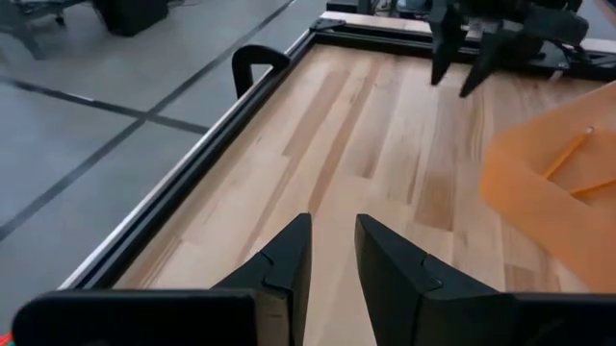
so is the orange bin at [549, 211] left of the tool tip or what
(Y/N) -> N.
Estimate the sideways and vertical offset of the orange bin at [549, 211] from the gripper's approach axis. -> 198 millimeters to the right; 66 millimeters down.
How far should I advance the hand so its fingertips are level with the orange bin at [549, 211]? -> 147 millimeters.
